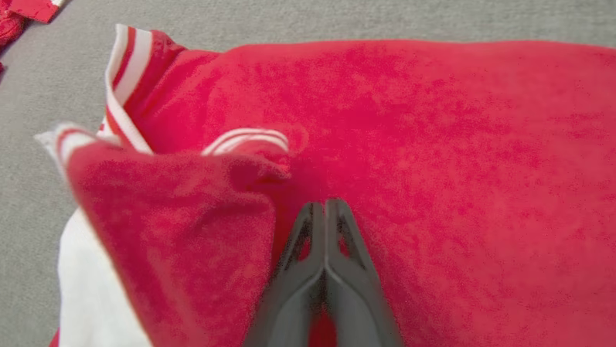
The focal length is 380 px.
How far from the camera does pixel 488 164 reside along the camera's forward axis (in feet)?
0.363

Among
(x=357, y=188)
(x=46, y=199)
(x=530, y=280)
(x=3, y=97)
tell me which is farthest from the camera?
(x=3, y=97)

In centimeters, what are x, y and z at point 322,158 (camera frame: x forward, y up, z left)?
(13.3, 0.5, -0.5)

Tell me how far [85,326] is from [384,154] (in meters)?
0.123

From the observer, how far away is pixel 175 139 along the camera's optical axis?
0.162 m

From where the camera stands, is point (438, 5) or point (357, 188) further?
point (438, 5)

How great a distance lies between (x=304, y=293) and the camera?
0.244 feet

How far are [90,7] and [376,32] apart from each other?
27.4 cm

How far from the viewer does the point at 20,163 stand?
0.264 metres

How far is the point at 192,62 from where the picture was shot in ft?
0.579

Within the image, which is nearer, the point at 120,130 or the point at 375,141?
the point at 375,141

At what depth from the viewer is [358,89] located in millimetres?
131

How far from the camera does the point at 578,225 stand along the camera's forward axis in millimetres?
98

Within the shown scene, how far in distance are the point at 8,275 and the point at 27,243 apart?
25 millimetres

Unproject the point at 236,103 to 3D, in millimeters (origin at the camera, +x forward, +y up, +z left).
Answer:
(154, 28, 29)

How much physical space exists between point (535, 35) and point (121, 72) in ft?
0.534

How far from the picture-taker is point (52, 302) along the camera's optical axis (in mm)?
203

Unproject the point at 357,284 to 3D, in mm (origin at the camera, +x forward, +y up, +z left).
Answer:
(75, -22, -10)

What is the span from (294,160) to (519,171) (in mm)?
71

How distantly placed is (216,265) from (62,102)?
0.244 metres

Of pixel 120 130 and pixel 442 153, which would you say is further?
pixel 120 130

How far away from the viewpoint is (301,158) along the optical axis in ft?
0.445

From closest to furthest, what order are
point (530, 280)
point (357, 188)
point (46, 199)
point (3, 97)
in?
1. point (530, 280)
2. point (357, 188)
3. point (46, 199)
4. point (3, 97)
